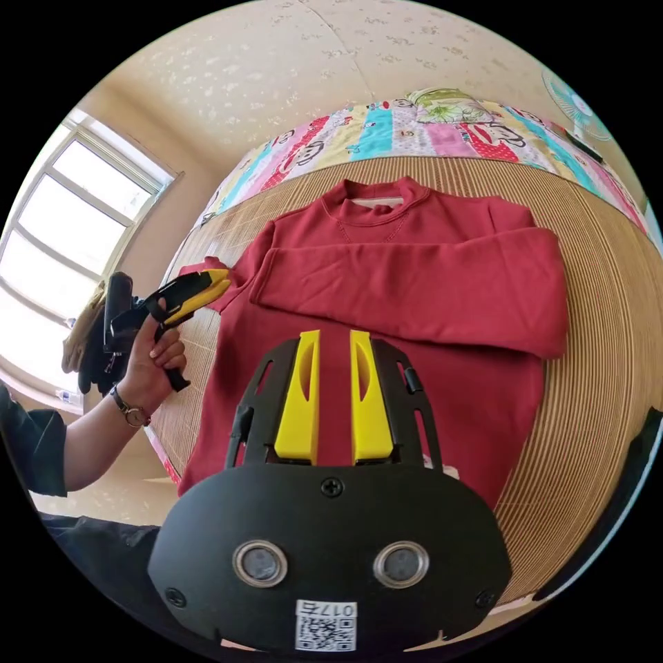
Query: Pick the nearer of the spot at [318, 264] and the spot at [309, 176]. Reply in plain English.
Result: In this photo, of the spot at [318, 264] and the spot at [309, 176], the one closer to the camera is the spot at [318, 264].
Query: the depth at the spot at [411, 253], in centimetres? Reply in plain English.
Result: The depth of the spot at [411, 253] is 26.5 cm.
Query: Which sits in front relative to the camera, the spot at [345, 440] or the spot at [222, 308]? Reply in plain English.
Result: Of the spot at [345, 440] and the spot at [222, 308], the one in front from the camera's view is the spot at [345, 440].
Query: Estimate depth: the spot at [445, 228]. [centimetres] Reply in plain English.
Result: Along the camera's viewing axis, the spot at [445, 228] is 25.2 cm out.
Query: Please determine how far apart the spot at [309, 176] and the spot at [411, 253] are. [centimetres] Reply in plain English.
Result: From the spot at [309, 176] to the spot at [411, 253] it is 47.9 cm.
